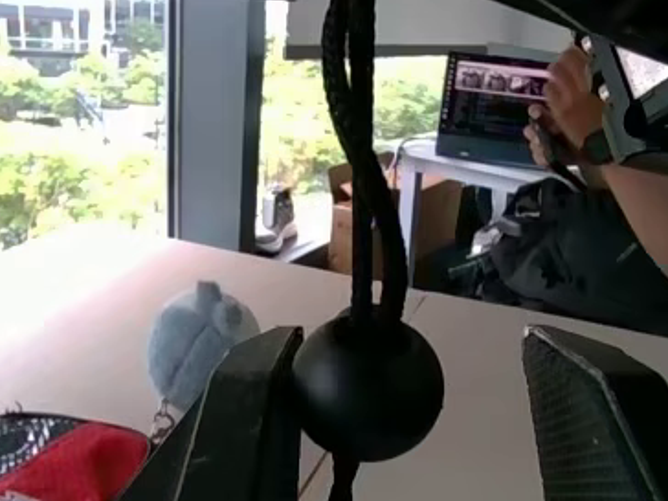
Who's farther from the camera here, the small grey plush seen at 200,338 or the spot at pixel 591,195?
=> The spot at pixel 591,195
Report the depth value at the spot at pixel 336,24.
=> 8 centimetres
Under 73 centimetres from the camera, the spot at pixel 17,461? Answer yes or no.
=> Yes
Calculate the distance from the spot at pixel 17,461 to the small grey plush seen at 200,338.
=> 11 centimetres
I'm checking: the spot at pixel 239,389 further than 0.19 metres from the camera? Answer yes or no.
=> No
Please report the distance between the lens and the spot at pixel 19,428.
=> 36 centimetres
